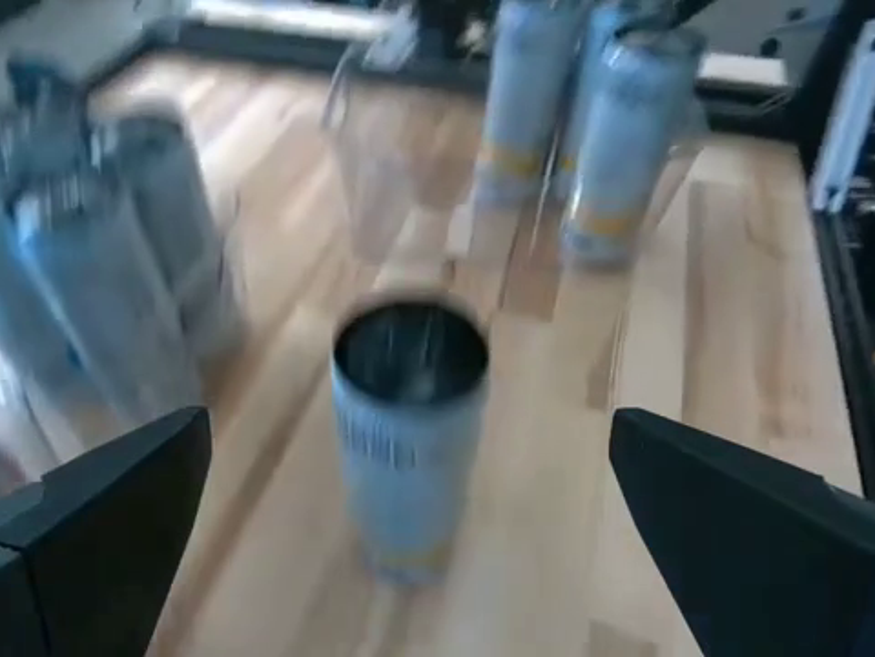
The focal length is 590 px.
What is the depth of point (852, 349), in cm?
38.8
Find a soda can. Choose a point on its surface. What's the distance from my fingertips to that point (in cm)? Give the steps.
Where the fingertips would meet: at (419, 436), depth ~ 11.0 cm
Soda can: at (638, 115), depth ~ 34.9 cm
Forward = object depth - fingertip depth = 34.9 - 11.0 = 23.9 cm
Right of the fingertips ~ 15.3 cm
Down from the fingertips ~ -14.8 cm
Distance = sqrt(forward**2 + right**2 + down**2) = sqrt(23.9**2 + 15.3**2 + (-14.8)**2) = 32.0 cm
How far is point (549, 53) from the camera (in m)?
0.41
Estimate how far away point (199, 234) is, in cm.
32.2
